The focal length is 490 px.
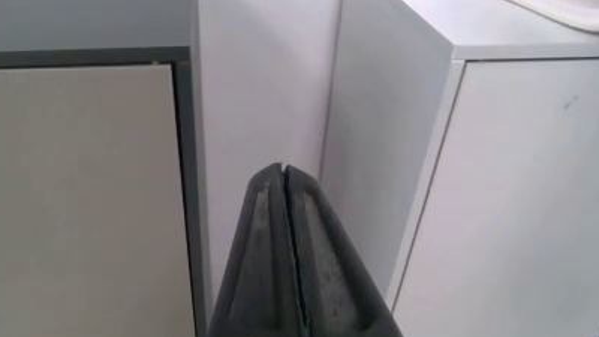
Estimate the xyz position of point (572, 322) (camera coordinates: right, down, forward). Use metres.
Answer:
(0.273, 0.156, 0.526)

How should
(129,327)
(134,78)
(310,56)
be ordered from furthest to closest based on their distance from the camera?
1. (310,56)
2. (129,327)
3. (134,78)

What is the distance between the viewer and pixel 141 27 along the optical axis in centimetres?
32.3

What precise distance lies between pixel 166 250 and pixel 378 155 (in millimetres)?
205

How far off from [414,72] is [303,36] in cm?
23.9

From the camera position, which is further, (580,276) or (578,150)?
(580,276)

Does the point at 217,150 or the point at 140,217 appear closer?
the point at 140,217

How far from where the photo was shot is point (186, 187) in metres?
0.348

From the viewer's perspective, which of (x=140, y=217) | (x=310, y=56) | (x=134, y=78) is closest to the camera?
(x=134, y=78)

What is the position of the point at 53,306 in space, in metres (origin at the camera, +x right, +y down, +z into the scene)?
(-0.213, 0.119, 0.405)

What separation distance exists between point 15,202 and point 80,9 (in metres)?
0.147

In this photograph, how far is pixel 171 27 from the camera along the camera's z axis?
1.057 feet

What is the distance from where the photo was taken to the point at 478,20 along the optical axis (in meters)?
0.363

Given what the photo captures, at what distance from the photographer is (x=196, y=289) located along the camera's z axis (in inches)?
16.38

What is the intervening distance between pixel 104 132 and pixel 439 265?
292mm

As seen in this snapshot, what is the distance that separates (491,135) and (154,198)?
239 millimetres

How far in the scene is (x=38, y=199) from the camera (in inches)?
13.36

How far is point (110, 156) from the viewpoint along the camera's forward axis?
1.069 feet

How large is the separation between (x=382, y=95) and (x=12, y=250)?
0.331 meters

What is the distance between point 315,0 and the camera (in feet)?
1.868

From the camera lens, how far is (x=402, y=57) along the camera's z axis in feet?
1.325

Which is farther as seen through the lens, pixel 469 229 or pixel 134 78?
pixel 469 229

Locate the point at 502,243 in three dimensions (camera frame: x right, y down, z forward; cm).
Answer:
(16.6, 6.3, 43.2)
